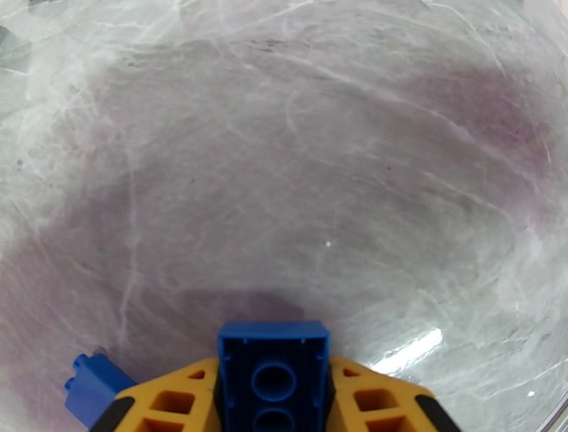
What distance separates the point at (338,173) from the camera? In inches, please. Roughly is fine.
4 inches
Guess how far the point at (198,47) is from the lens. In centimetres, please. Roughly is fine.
12 centimetres
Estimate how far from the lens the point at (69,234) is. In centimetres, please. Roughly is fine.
11 centimetres
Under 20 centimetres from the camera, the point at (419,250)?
yes
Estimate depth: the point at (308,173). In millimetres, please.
111 millimetres
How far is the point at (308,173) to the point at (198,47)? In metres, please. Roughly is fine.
0.08 metres
